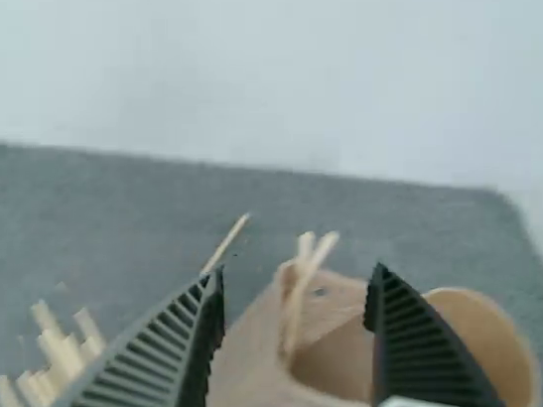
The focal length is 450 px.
Tell me the distance from the viewpoint to the spot at pixel x=310, y=310.
=> About 0.296 m
Which is at less depth: the spot at pixel x=113, y=54 or the basket near x=262, y=377?
=> The basket near x=262, y=377
What's the z-distance of the spot at pixel x=443, y=255 from the camera?
=> About 0.575 m
From where this photo was taken, how far away is the spot at pixel x=203, y=262?
=> About 0.419 m
